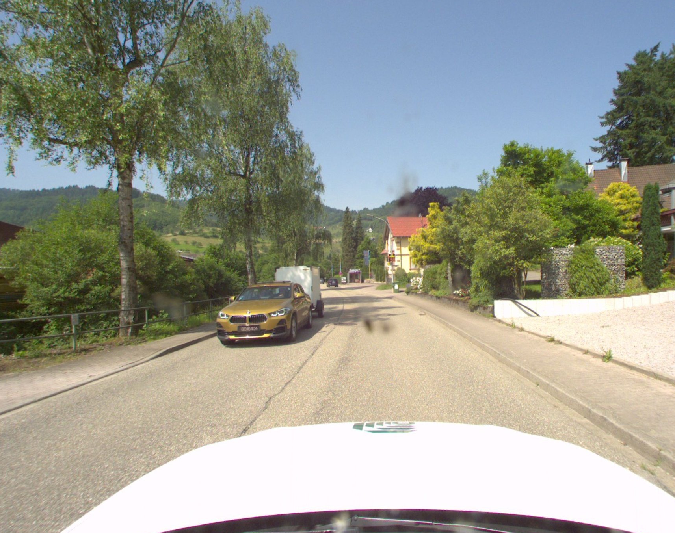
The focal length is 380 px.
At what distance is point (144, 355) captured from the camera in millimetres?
8637

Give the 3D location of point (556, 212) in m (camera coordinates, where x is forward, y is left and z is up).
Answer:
(19.06, -11.59, 2.79)

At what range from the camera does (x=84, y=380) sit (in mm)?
6790

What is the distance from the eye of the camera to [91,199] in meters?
25.6

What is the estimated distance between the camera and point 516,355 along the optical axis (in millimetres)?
6501

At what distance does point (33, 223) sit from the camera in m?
24.1

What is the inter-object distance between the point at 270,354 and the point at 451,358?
372 cm

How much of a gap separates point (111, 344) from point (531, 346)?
942cm

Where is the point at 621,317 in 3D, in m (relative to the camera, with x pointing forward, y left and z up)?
(9.40, -7.62, -1.35)

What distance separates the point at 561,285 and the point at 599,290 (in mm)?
1159

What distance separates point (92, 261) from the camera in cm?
2041

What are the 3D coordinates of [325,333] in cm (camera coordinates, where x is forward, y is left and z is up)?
(1087, 27, -188)

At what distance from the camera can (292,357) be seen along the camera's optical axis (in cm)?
780

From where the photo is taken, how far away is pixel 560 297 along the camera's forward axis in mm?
11458

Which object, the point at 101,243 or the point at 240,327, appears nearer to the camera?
the point at 240,327

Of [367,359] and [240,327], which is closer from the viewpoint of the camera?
[367,359]

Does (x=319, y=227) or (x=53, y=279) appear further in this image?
(x=319, y=227)

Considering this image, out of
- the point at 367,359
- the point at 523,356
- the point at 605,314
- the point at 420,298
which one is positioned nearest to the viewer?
the point at 523,356

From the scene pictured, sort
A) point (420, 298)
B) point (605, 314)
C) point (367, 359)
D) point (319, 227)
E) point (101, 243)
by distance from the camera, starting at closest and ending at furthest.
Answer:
point (367, 359), point (605, 314), point (101, 243), point (420, 298), point (319, 227)

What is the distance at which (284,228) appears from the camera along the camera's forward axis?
21205 millimetres

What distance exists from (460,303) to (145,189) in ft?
39.5

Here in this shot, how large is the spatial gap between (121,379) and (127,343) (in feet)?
12.0

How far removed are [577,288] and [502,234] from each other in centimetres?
335
